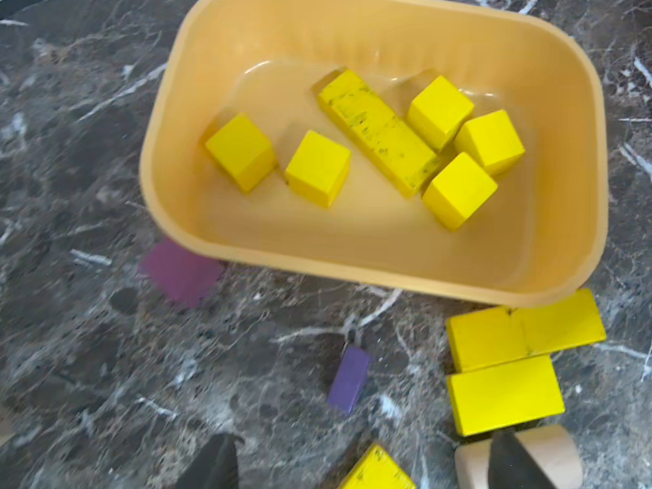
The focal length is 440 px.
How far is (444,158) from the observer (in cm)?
29.4

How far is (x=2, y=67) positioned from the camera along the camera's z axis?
1.065 ft

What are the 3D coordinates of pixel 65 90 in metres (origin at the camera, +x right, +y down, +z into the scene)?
(-0.181, -0.102, 0.320)

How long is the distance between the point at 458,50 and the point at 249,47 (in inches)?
5.53

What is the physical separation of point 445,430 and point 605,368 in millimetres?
106

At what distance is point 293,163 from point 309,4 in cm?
9.5

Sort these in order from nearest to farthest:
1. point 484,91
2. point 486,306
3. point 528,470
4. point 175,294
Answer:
1. point 528,470
2. point 175,294
3. point 486,306
4. point 484,91

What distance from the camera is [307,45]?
11.83 inches

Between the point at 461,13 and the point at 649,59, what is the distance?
0.180 meters

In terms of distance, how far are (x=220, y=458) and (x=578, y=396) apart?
0.249 m

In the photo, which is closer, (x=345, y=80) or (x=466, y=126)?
(x=466, y=126)

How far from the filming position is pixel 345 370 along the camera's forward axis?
24.4 centimetres

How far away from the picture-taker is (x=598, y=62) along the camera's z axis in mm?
314

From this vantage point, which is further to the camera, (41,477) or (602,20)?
(602,20)

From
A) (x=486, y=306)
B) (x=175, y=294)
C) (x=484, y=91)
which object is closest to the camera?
(x=175, y=294)

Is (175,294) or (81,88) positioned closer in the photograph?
(175,294)

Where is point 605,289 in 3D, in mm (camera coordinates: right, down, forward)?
(181, 27, 278)

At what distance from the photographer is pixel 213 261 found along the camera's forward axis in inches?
10.36

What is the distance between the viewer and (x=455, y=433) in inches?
10.35

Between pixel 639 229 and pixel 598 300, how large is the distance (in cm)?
5.7

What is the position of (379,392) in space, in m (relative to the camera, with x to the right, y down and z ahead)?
(0.033, 0.081, 0.269)

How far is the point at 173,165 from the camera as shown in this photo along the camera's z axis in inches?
10.18

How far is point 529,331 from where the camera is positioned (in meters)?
0.259
